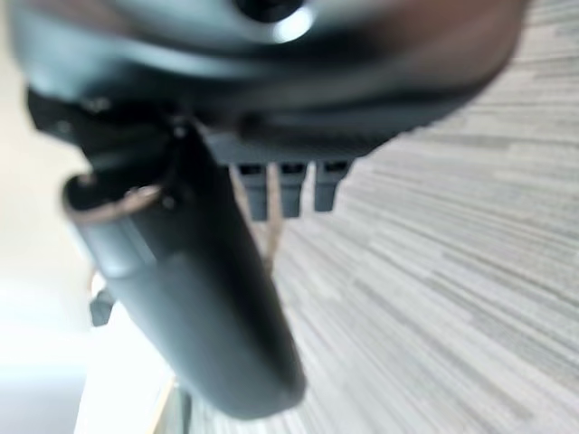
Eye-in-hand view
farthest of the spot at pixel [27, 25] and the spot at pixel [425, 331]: The spot at pixel [425, 331]
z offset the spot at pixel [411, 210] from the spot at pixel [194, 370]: 0.617 m
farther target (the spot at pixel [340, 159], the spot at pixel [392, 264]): The spot at pixel [392, 264]
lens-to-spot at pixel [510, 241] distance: 0.501 m
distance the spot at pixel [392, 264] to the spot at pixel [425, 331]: 0.173 m
